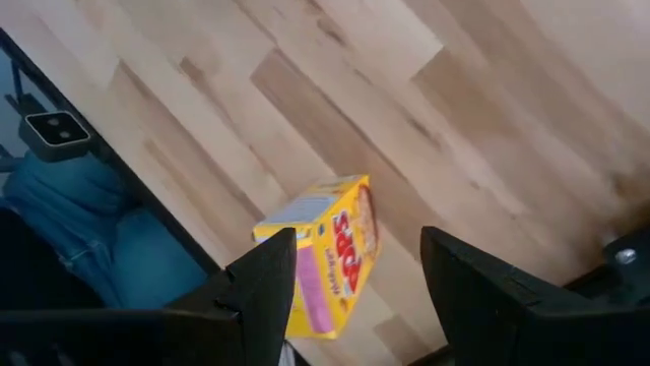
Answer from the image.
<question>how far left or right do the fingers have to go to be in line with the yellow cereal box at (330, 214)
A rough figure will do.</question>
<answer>left by 1 centimetre</answer>
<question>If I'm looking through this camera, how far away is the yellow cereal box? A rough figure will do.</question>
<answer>20 centimetres</answer>
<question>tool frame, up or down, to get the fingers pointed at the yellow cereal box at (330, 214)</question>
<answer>down</answer>
